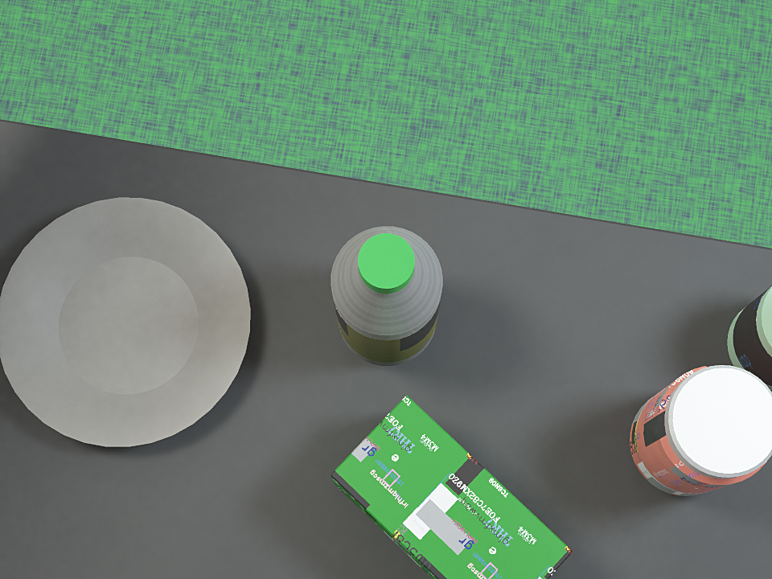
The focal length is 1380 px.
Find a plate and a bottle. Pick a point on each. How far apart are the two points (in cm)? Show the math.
Plate: at (123, 322), depth ≈ 87.2 cm
Bottle: at (387, 294), depth ≈ 74.1 cm
Difference in the image plane ≈ 16.8 cm
Depth difference = 87.2 - 74.1 = 13.1 cm
Total distance = √(difference in the image plane² + depth difference²) = √(16.8² + 13.1²) = 21.3 cm
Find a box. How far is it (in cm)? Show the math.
Position in the image: (445, 503)
Edges: (410, 557), (489, 473)
Span in the image = √((489 - 410)² + (557 - 473)²) = 115 px
True span ≈ 6.5 cm
Depth = focal length · true span / span in the image = 1380 · 6.5 / 115 = 78.0 cm
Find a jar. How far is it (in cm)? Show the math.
Position in the image: (704, 431)
Edges: (686, 373), (721, 487)
Span in the image = √((721 - 686)² + (487 - 373)²) = 119 px
True span ≈ 6.6 cm
Depth = focal length · true span / span in the image = 1380 · 6.6 / 119 = 76.5 cm
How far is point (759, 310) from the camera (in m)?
0.798
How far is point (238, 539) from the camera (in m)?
0.847
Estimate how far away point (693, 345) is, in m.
0.871
